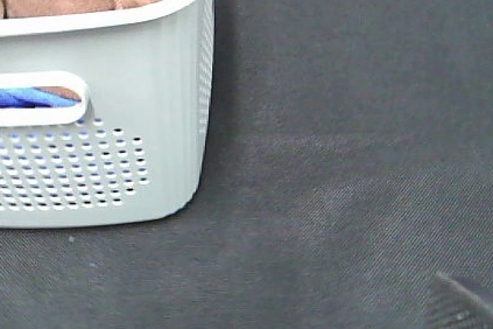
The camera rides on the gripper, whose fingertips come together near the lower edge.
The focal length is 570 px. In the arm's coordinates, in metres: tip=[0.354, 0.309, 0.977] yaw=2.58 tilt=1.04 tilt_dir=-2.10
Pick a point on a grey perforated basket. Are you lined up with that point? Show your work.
Grey perforated basket: at (119, 121)
Spot straight below the gripper: below the picture
Error right in the picture ≈ -0.049 m
Error up in the picture ≈ 0.177 m
Picture right, in the arm's axes = (cos(yaw), sin(yaw)) = (cos(2.58), sin(2.58)) = (-0.846, 0.533)
Picture up, in the arm's axes = (-sin(yaw), cos(yaw)) = (-0.533, -0.846)
Move = error right × picture right + error up × picture up = -0.049 × (-0.846, 0.533) + 0.177 × (-0.533, -0.846) = (-0.053, -0.176) m
Goal = tip + move = (0.354, 0.309) + (-0.053, -0.176) = (0.301, 0.133) m
Distance to move = √((-0.053)² + (-0.176)²) = 0.184 m
Lined up (within 0.02 m)? 0.184 ≥ 0.02, so no
